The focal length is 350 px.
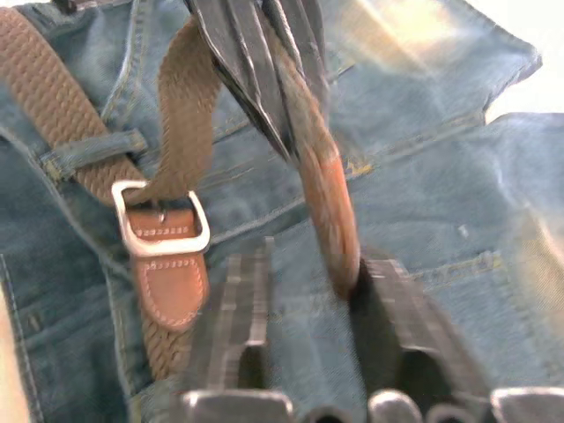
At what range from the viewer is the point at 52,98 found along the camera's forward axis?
0.182 m

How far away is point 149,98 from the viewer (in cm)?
21.5

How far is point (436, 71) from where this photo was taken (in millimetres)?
308

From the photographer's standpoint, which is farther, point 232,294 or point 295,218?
point 295,218

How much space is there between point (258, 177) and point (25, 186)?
122 millimetres

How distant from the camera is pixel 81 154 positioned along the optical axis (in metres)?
0.175

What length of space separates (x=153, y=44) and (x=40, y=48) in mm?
69

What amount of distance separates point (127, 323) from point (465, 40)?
389mm

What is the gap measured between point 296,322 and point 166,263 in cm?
7.6

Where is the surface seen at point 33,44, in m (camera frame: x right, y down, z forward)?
(-0.140, -0.092, 0.192)

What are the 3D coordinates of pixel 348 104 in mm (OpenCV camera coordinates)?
(52, -80, 267)

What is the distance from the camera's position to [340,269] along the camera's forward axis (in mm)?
79

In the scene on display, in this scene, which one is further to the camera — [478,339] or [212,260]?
[478,339]

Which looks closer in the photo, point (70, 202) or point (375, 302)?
point (375, 302)

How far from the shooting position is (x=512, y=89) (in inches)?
13.55

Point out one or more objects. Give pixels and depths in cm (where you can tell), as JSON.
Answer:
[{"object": "braided belt", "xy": [185, 115]}, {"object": "buckle", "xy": [161, 220], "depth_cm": 15.9}]

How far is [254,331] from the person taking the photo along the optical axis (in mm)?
62

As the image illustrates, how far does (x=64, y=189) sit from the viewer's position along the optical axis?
17.3 cm
